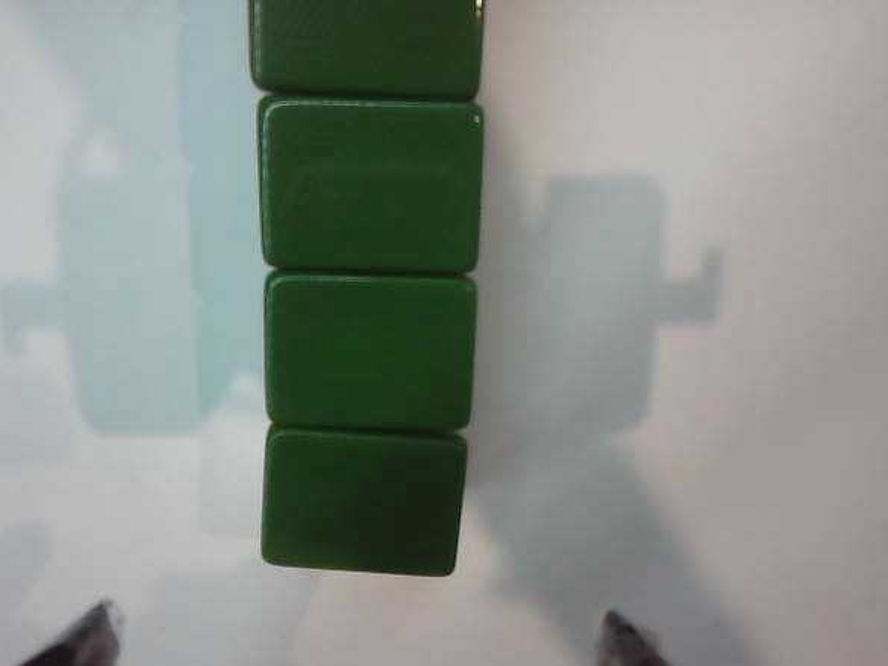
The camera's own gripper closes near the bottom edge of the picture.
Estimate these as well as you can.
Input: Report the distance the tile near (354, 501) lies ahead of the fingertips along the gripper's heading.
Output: The tile near (354, 501) is 2.0 in ahead.
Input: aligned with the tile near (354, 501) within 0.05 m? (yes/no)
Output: Yes.
